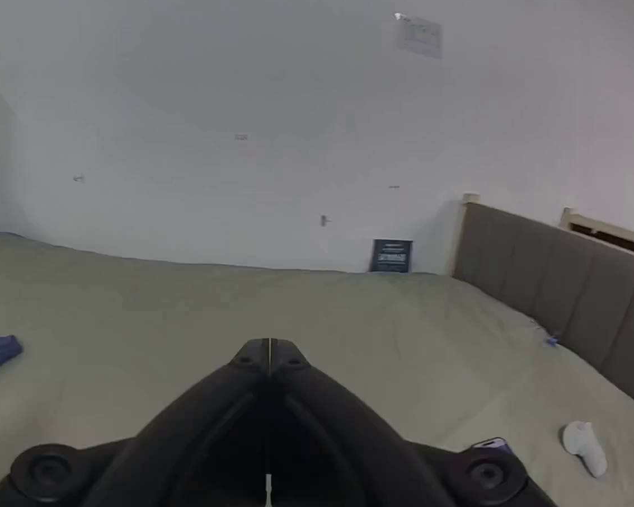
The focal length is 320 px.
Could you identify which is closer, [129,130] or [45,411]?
[45,411]

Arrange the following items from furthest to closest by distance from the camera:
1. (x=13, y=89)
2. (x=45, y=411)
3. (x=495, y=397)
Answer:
(x=13, y=89) > (x=495, y=397) > (x=45, y=411)

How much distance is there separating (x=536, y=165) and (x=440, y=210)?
65.2 centimetres

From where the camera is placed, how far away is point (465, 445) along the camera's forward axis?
45.8 cm

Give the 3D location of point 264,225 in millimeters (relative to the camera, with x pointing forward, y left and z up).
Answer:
(1174, 196, 102)

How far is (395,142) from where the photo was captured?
117.7 centimetres

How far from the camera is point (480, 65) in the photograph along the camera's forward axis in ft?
3.75

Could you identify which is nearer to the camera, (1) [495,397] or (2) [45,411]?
(2) [45,411]

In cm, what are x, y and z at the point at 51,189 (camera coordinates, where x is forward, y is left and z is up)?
(95.5, 106.2, 21.9)

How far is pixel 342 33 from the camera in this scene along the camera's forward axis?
100.2 cm

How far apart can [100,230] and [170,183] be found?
358 mm

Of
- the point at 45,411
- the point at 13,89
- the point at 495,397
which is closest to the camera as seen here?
the point at 45,411

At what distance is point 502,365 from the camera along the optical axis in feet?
2.18

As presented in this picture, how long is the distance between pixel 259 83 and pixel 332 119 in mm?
302

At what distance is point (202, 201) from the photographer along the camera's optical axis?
3.606 ft

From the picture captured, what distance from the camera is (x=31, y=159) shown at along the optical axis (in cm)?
89.5

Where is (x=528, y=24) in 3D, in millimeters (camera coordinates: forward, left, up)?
(1115, -1149, 1089)

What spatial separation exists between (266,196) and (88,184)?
71.1 centimetres

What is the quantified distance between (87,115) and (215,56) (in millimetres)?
552

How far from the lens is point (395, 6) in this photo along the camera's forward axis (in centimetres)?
99.8

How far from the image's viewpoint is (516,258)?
0.93 metres

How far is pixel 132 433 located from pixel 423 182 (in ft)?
4.12

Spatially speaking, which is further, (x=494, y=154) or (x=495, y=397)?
(x=494, y=154)
